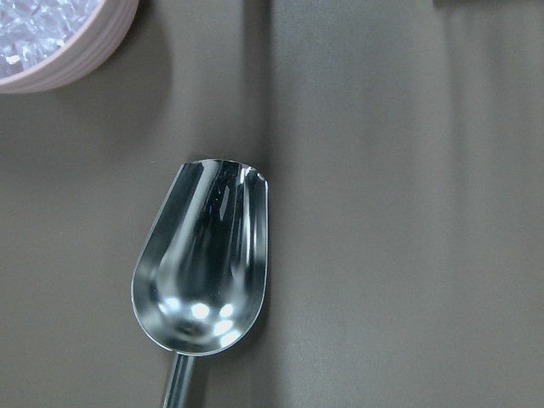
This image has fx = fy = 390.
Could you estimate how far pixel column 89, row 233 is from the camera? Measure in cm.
33.6 cm
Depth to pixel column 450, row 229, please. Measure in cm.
31.0 cm
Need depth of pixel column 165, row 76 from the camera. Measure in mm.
330 mm
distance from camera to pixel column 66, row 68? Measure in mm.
260 mm
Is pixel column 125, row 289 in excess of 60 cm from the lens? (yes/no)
no
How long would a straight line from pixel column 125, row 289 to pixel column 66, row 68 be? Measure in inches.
7.0 in
